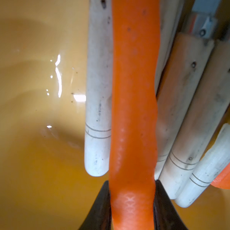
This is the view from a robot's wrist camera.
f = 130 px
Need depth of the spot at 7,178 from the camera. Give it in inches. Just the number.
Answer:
4.2
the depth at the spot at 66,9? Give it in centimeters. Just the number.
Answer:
7.6
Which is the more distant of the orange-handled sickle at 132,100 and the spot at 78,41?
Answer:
spot at 78,41
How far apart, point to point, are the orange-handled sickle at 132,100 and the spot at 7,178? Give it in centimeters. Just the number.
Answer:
11.0
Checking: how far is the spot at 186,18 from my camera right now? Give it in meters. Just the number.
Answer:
0.061
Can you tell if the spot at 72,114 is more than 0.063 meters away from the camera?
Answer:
yes
